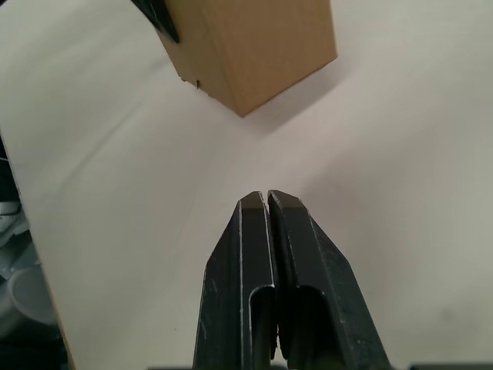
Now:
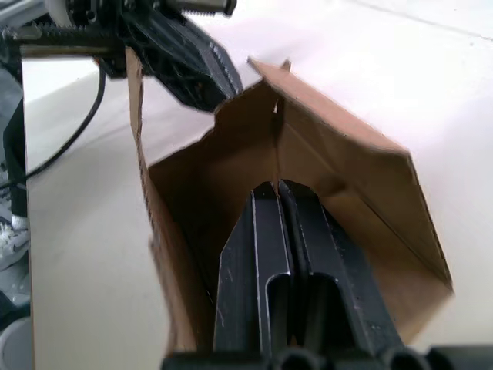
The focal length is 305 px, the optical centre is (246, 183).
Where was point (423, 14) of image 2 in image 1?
out of view
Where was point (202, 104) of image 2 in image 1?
moved
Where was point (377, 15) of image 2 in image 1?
out of view
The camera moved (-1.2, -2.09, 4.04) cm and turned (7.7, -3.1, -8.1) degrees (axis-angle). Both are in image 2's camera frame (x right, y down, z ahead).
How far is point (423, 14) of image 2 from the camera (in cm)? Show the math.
Match in image 1: out of view, so can't triangulate
Estimated depth ≈ 24.8 cm
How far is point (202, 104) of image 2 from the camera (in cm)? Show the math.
Match in image 1: it moved, so can't triangulate
Estimated depth ≈ 13.3 cm
